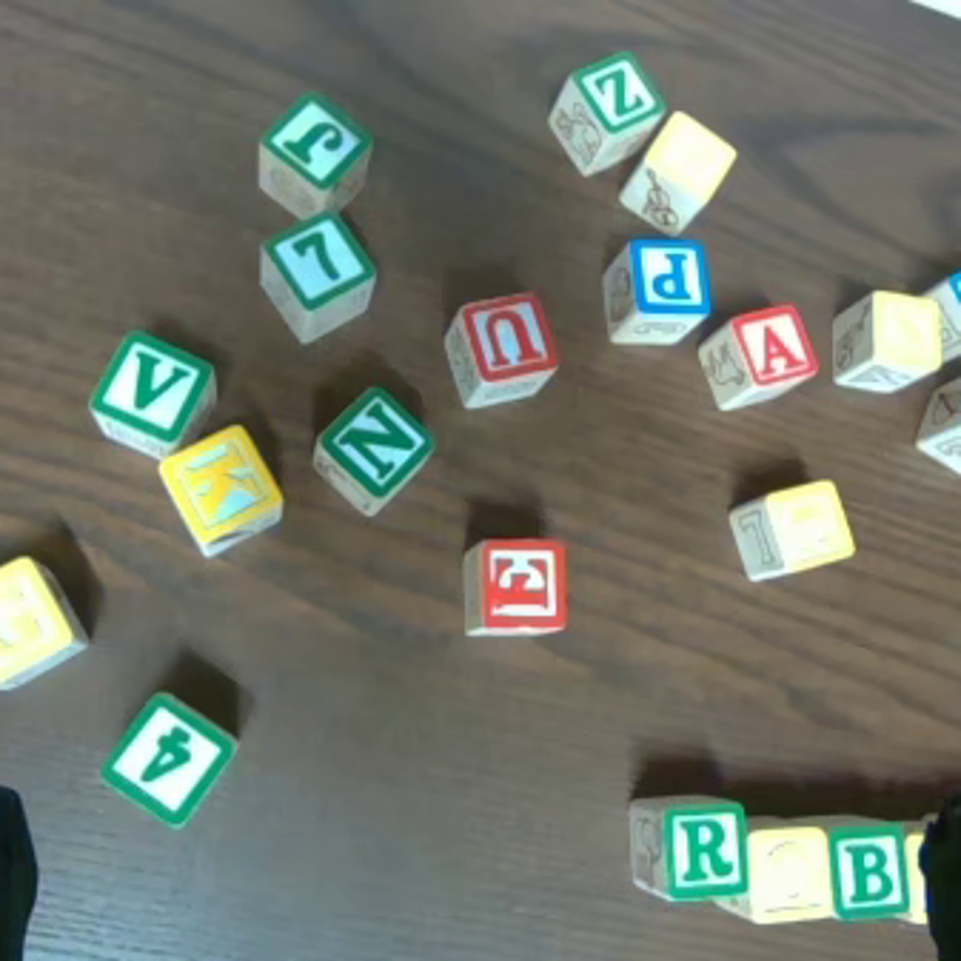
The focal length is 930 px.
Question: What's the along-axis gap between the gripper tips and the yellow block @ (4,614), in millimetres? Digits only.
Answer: 162

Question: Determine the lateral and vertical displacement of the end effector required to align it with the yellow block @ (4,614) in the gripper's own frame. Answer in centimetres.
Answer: 13.9 left / 7.6 down

